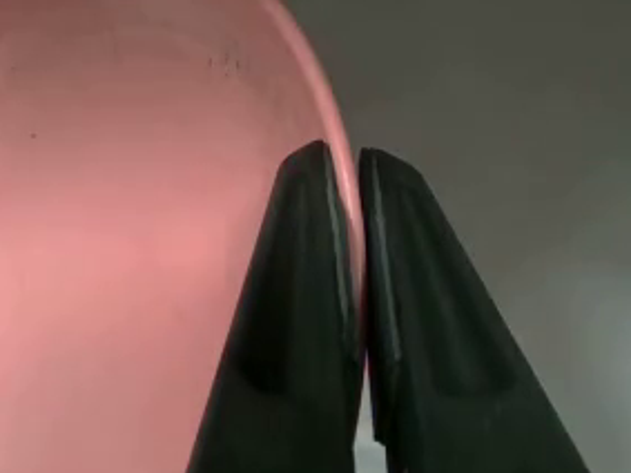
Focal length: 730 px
### What distance separates the spot at pixel (12,306) from the camera? Use centimetres.
17.6 cm

### Does the photo show a plate? Reply YES or NO.
YES

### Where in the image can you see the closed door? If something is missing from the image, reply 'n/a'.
n/a

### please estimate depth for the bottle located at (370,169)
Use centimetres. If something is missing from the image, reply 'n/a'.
n/a

